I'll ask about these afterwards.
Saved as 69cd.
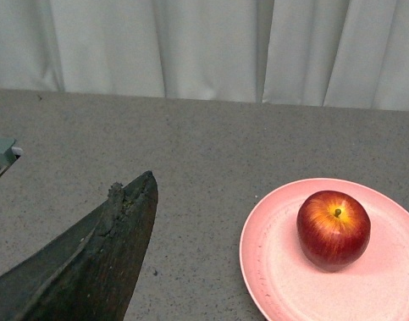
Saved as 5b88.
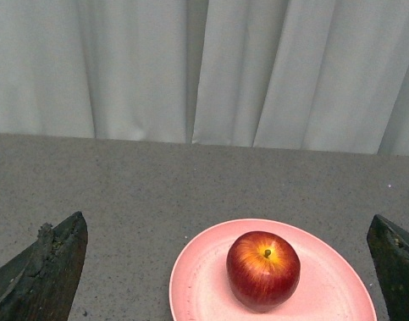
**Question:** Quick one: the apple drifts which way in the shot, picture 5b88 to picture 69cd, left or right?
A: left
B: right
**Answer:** B

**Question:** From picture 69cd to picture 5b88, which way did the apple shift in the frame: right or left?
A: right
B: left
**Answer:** B

